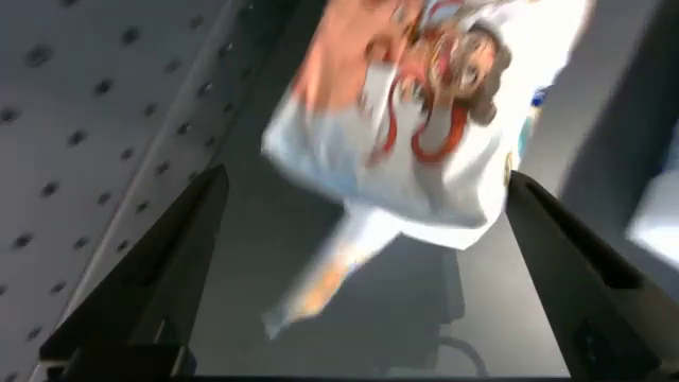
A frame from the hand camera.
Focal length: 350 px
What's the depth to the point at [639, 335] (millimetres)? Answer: 66 mm
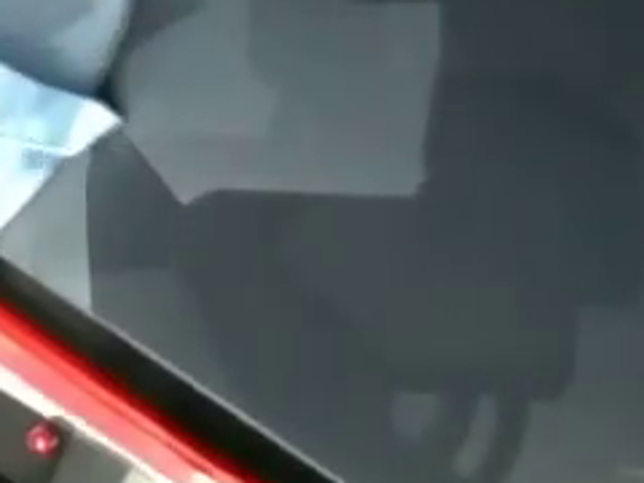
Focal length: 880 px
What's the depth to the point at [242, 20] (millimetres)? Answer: 168 mm
